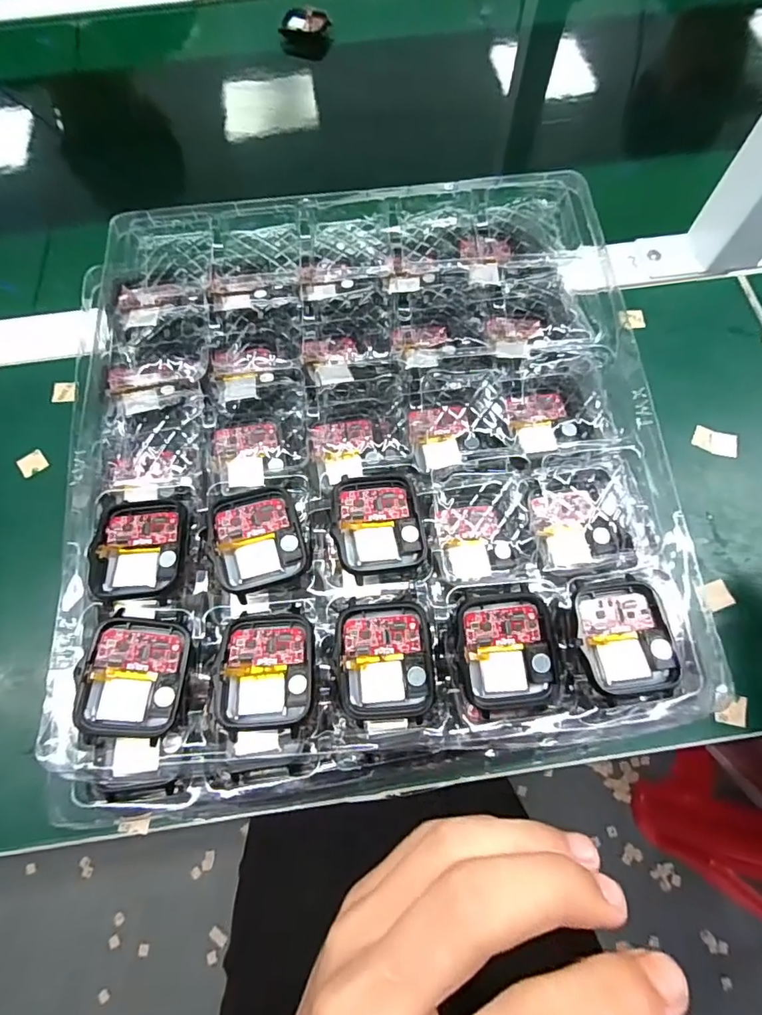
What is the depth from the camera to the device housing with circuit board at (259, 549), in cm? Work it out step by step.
Edge pixels: (238, 494), (267, 588)
True size across the view ~ 4.2 cm
Size in pixels = sqrt((267 - 238)**2 + (588 - 494)**2) = 98 px
Focal length ~ 490 px
Distance = focal length * true size / size in pixels = 490 * 4.2 / 98 = 21.0 cm
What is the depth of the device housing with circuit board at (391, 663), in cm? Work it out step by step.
Edge pixels: (385, 608), (385, 720)
True size across the view ~ 4.4 cm
Size in pixels = 720 - 608 = 112 px
Distance = focal length * true size / size in pixels = 490 * 4.4 / 112 = 19.2 cm
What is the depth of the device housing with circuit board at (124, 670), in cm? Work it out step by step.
Edge pixels: (131, 618), (131, 738)
True size across the view ~ 4.7 cm
Size in pixels = 738 - 618 = 120 px
Distance = focal length * true size / size in pixels = 490 * 4.7 / 120 = 19.2 cm
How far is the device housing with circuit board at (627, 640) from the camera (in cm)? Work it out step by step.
Edge pixels: (605, 587), (636, 696)
True size across the view ~ 4.6 cm
Size in pixels = sqrt((636 - 605)**2 + (696 - 587)**2) = 113 px
Distance = focal length * true size / size in pixels = 490 * 4.6 / 113 = 19.9 cm
